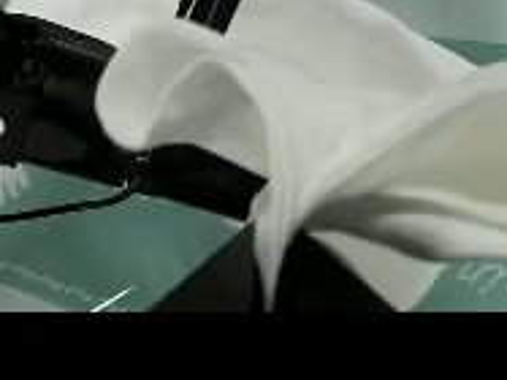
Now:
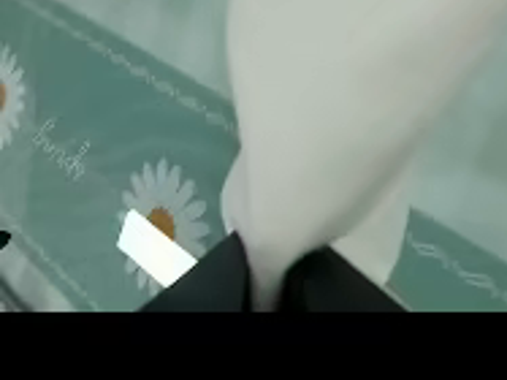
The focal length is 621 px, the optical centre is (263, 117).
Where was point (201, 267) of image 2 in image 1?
on the gripper
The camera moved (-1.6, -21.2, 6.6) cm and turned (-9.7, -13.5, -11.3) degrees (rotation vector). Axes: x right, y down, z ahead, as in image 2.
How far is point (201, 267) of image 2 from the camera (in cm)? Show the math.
Match in image 1: it moves with the camera, so can't triangulate
Depth ≈ 15.5 cm
